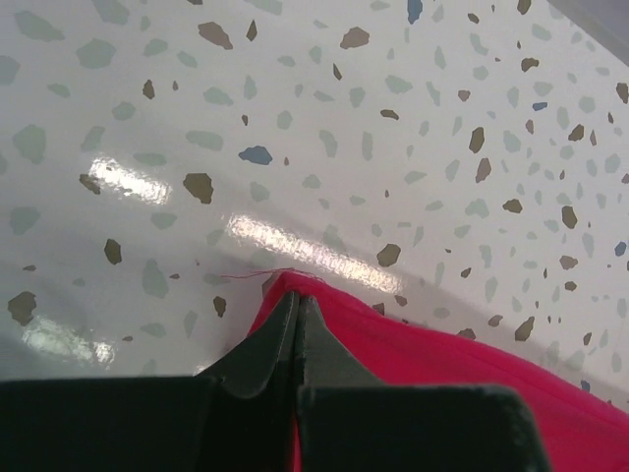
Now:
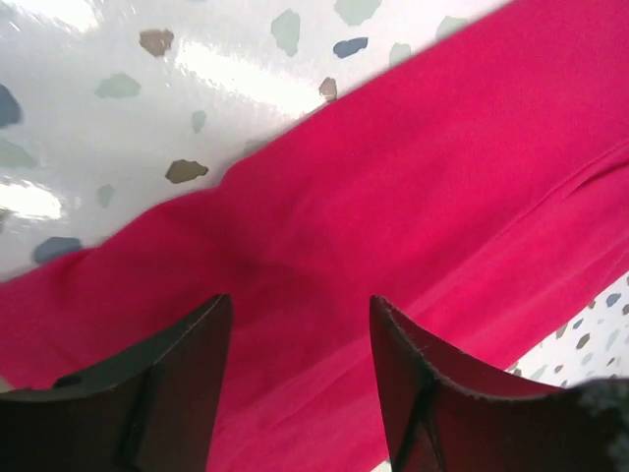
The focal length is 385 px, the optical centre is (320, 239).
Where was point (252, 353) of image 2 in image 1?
out of view
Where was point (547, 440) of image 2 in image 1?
on the gripper
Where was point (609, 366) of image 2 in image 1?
out of view
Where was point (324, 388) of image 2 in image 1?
out of view
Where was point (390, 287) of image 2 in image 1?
out of view
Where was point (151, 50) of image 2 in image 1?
out of view
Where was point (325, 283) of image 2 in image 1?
out of view
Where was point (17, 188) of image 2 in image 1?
out of view
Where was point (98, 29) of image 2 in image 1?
out of view
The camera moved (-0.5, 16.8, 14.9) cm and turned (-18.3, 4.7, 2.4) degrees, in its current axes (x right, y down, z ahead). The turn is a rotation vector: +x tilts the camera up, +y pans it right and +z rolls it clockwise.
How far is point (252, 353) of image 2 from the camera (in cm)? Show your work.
In image 1: out of view, so can't triangulate
Estimated depth: about 16.8 cm
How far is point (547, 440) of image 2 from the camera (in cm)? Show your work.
In image 1: it moves with the camera, so can't triangulate
Estimated depth: about 4.1 cm
